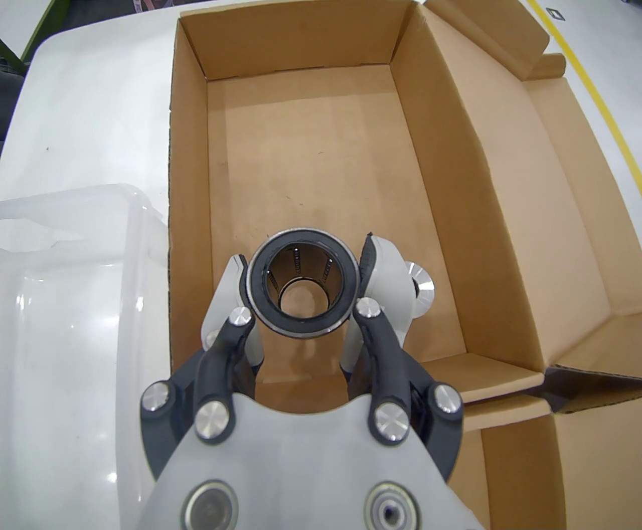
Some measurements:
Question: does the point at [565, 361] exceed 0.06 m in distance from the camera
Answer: Yes

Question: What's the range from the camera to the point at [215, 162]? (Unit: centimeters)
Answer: 22.9 cm

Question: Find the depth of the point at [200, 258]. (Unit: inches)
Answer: 7.2 in

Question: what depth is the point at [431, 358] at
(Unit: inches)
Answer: 7.5 in

